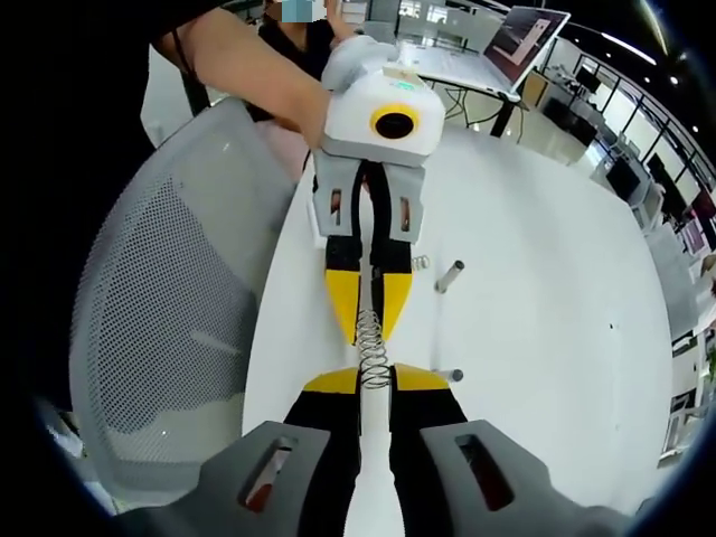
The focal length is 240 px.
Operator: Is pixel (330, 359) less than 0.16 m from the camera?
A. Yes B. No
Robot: B
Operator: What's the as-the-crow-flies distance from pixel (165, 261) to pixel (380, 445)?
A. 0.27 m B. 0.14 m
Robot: A
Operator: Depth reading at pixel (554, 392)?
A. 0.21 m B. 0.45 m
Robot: A
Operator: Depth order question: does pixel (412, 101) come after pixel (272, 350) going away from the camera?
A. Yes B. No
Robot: B
